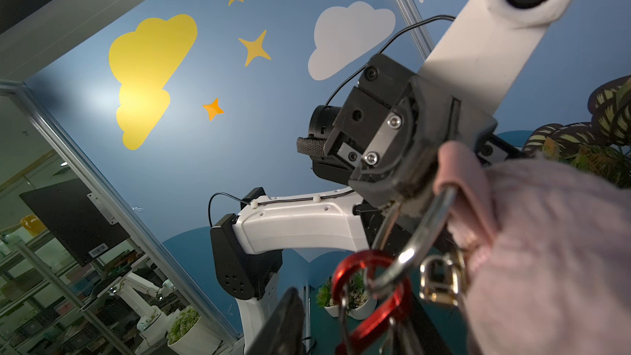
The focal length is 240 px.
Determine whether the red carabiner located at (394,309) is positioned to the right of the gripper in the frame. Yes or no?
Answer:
Yes.
